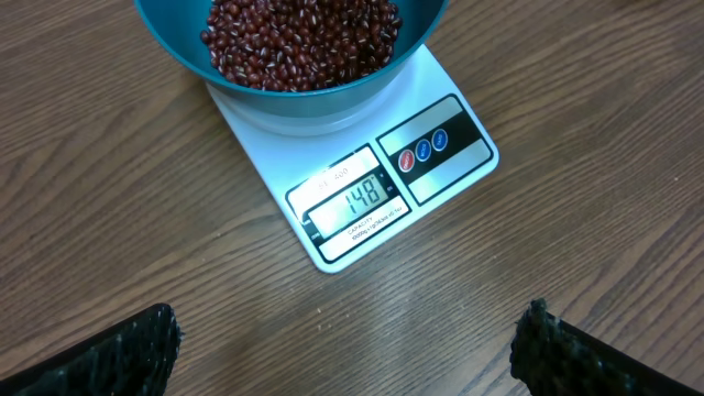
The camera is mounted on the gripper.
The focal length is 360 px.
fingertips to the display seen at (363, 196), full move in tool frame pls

right by 0.007 m; down by 0.032 m; forward by 0.147 m

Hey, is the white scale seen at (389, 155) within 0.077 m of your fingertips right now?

no

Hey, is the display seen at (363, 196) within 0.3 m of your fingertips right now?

yes

